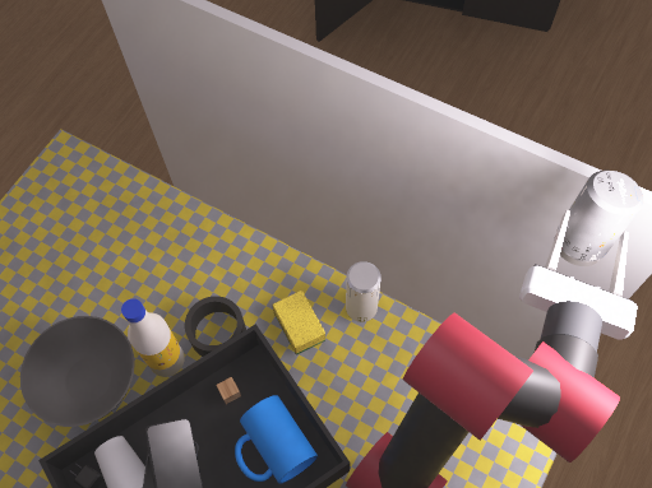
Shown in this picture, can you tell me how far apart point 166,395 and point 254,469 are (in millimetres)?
180

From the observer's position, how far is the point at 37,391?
1.198 metres

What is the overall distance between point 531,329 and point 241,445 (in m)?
0.748

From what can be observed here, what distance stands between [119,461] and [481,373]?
0.603m

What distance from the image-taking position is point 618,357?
216.2 cm

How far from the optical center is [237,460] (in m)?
1.136

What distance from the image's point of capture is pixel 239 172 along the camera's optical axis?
1.740 meters

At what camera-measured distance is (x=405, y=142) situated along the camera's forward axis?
1.288 metres

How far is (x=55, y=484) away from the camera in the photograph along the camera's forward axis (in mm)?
1093

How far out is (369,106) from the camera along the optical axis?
4.120 ft

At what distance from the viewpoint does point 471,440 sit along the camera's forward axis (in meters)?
1.187

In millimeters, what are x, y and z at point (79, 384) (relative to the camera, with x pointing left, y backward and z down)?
(403, -1232, 230)

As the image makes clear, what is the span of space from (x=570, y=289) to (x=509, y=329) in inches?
29.04

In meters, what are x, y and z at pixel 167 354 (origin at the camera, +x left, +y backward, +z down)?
(0.244, -1.164, 0.171)

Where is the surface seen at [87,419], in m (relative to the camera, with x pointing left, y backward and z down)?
(0.373, -1.176, 0.275)

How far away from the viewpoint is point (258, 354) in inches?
49.22

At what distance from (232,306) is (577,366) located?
1.879 ft
